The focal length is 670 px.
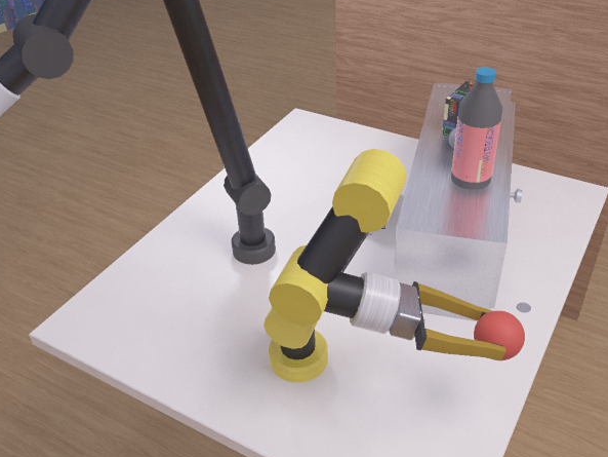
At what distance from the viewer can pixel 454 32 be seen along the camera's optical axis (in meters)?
1.671

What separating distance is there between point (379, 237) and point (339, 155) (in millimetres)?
312

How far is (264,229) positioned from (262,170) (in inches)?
11.55

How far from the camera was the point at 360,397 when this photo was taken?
3.376 feet

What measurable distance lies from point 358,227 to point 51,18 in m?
0.476

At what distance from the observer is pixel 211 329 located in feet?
3.786

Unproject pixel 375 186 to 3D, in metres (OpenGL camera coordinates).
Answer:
(0.084, 0.049, -0.778)

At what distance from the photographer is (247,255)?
1.260 m

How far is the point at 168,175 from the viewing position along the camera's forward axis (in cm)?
267.5

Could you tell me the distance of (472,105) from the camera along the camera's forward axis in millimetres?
1054

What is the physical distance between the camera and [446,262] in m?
1.078

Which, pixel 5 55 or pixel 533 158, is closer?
pixel 5 55

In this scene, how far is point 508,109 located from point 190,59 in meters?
0.674

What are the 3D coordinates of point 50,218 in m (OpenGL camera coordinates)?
(-0.941, 0.038, -2.483)

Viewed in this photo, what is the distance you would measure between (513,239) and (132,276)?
0.739 metres

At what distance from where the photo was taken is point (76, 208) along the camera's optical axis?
252.2 centimetres

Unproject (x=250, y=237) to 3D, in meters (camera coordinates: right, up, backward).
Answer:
(-0.100, -0.017, -1.256)

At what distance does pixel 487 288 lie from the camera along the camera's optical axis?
1.089 m

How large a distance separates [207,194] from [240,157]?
0.345m
